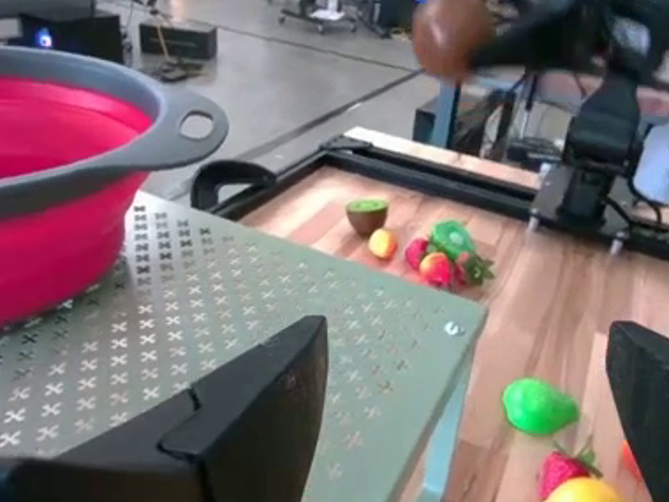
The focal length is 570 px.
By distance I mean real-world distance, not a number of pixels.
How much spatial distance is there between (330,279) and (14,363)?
14.2 centimetres

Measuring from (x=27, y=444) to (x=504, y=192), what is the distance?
689mm

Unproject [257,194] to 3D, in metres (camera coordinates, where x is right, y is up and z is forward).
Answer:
(-0.090, 0.068, 0.711)

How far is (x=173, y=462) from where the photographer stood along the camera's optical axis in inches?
2.35

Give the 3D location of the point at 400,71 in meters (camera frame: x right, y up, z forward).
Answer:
(0.572, 1.534, 4.842)

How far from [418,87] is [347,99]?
2.395 feet

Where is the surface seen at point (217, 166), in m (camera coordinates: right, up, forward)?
(-0.135, 0.100, 0.701)

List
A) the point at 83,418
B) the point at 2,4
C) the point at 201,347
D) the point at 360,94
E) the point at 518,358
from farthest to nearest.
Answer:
1. the point at 360,94
2. the point at 2,4
3. the point at 518,358
4. the point at 201,347
5. the point at 83,418

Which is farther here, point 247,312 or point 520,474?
point 520,474

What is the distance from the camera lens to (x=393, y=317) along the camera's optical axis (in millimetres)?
282

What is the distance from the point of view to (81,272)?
0.873ft

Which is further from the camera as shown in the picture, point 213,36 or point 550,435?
point 213,36

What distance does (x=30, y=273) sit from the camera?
0.789 ft

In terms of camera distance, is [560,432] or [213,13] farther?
[213,13]

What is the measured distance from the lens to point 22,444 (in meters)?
0.21

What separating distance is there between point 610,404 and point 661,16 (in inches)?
11.99

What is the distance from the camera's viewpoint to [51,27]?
3.45 meters

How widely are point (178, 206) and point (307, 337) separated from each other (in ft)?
0.95

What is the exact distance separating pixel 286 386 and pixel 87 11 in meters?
4.11

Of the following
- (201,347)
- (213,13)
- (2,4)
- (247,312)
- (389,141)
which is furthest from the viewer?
(213,13)

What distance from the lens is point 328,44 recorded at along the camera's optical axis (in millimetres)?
5328

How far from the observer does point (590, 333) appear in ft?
1.73

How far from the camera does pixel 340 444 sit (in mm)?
211
